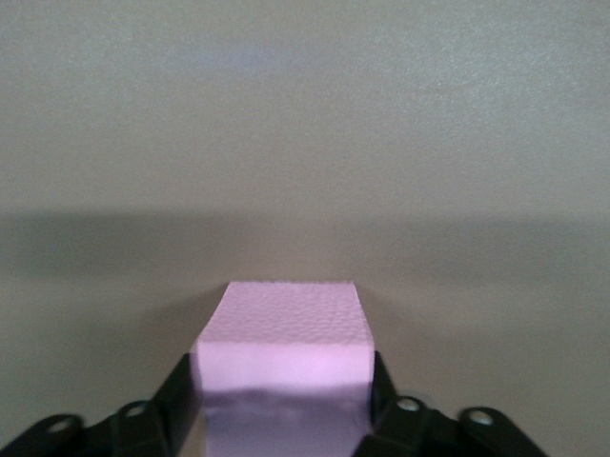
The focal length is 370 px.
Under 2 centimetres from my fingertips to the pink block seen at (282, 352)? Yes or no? no
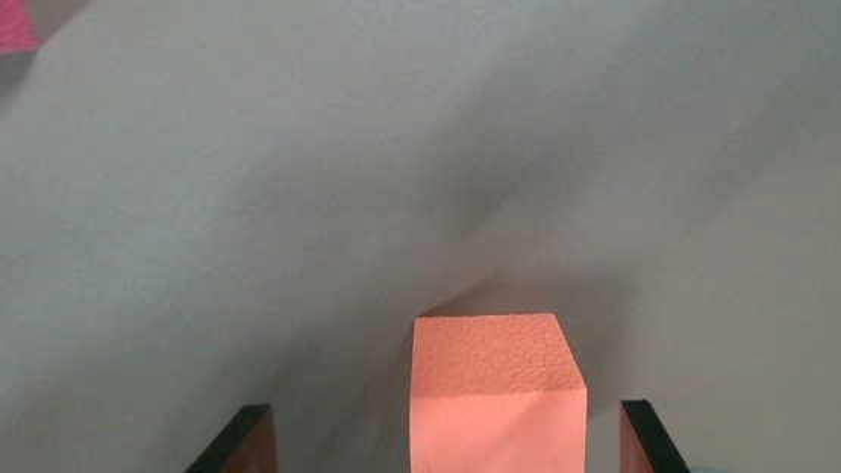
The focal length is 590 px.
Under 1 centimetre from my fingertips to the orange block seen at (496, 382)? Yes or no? no
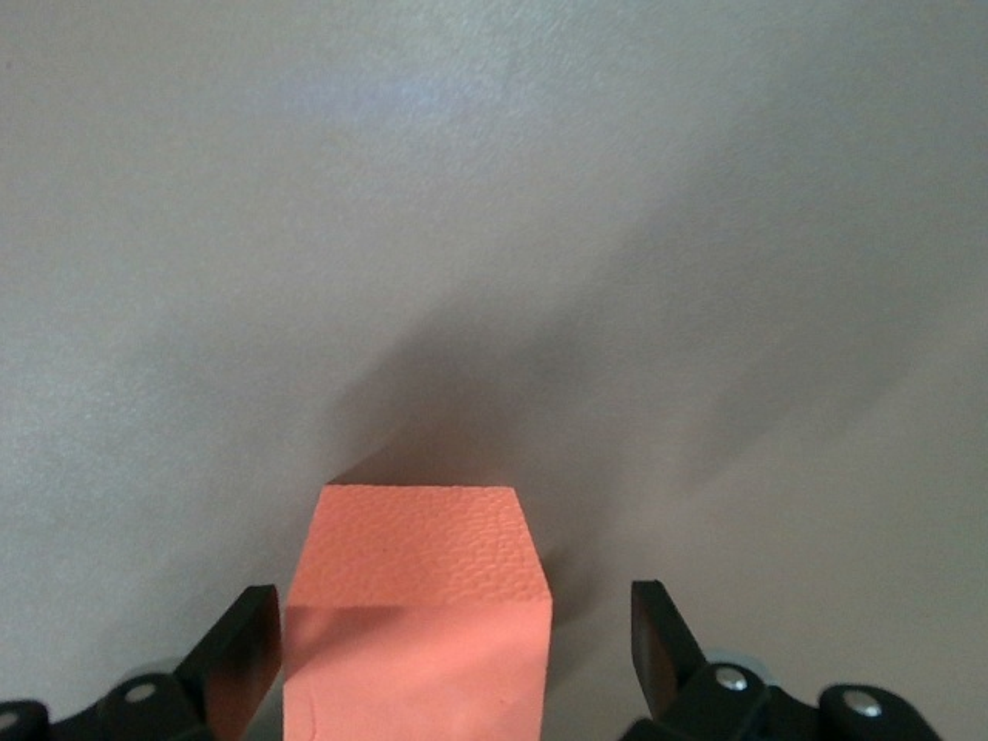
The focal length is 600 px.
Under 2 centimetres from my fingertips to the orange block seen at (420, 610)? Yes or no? no
